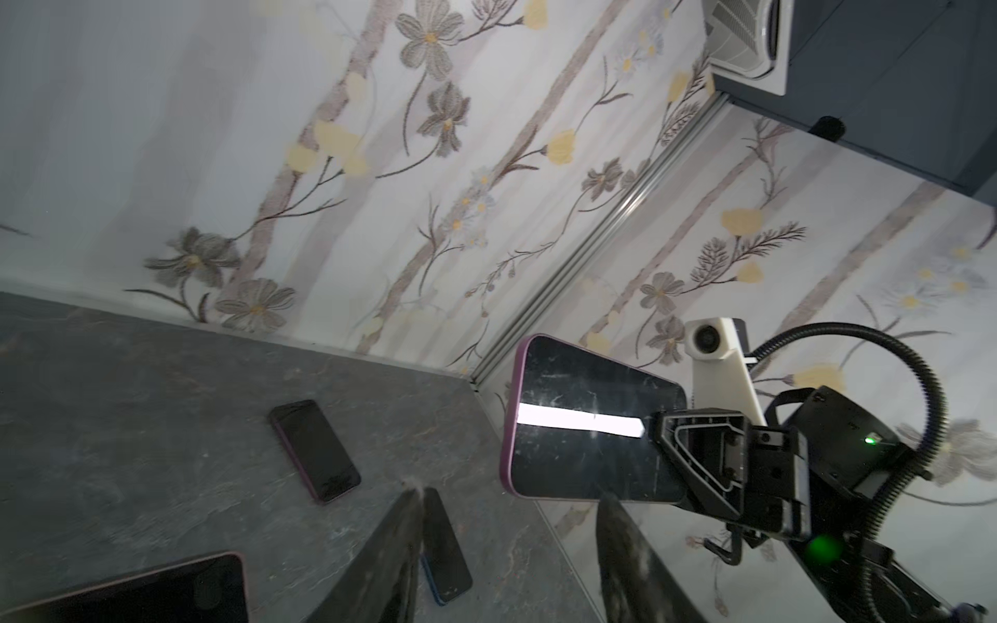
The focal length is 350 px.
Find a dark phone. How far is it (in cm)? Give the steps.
Position in the image: (330, 474)
Edges: (288, 404), (341, 494)
Size in the image = sqrt((341 - 288)^2 + (494 - 404)^2) = 104 px
True size ≈ 14.2 cm
Distance from the camera = focal length * true size / size in the image = 350 * 14.2 / 104 = 47.8 cm
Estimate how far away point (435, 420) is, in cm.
73.4
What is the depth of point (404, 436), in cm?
63.4
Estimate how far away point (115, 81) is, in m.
0.36
